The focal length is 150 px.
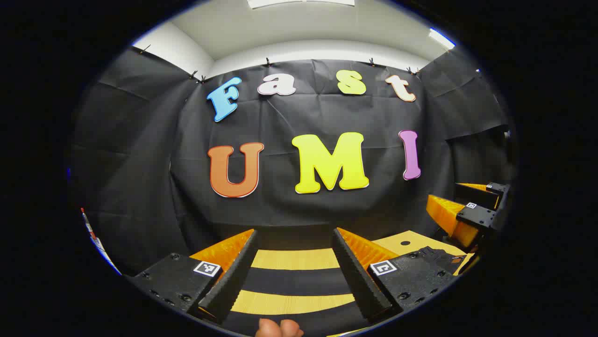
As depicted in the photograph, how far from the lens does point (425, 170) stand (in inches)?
23.24

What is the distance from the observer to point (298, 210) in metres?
0.606

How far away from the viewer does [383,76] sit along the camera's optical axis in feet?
2.159

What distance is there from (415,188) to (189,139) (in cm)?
124.1

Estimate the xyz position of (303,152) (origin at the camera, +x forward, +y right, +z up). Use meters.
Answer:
(0.613, 0.023, 0.083)

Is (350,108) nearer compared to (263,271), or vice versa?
(263,271)

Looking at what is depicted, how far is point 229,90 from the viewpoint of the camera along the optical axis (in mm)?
658

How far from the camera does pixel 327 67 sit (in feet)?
2.185

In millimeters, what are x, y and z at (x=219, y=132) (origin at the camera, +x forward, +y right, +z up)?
(638, -390, 212)

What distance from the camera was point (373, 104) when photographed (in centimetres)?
63.9

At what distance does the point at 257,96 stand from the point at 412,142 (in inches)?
33.46

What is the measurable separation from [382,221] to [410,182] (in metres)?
0.280

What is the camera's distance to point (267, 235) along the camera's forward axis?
603mm

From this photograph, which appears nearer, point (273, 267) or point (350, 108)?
point (273, 267)

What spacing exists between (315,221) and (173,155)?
0.795 meters

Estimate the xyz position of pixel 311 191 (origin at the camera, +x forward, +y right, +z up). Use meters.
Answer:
(0.606, 0.053, -0.100)

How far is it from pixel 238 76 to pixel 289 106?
442 millimetres

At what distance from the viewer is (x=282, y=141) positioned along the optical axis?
0.628m

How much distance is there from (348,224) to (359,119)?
0.569 metres

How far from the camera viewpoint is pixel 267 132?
0.634 meters
